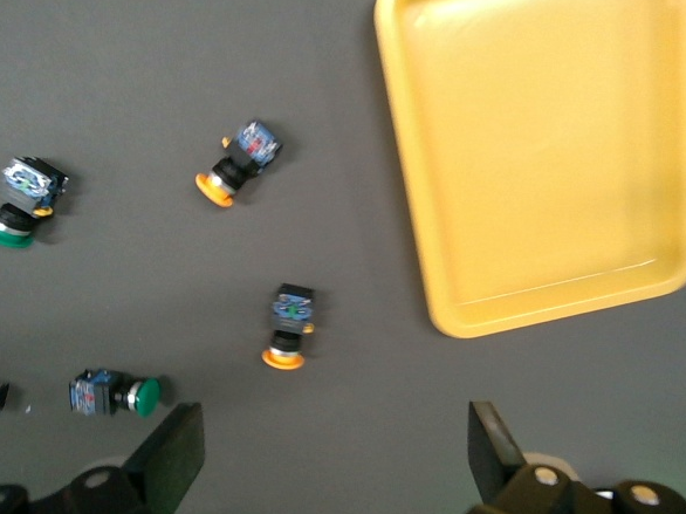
Seen from the camera, which is farther off, the surface at 516,452 or the surface at 430,308? -> It would be the surface at 430,308.
From the camera, how far is the yellow tray @ 541,139? -> Depth: 0.415m.
How much distance separates the camera from the surface at 287,299? -> It's roughly 0.438m from the lens.
What's the distance from my viewpoint to the surface at 259,88? -> Roughly 0.404m.
Estimate the camera's range to the surface at 523,506. -> About 0.093m.
Give me the depth of the surface at 612,59. -> 0.395m from the camera.
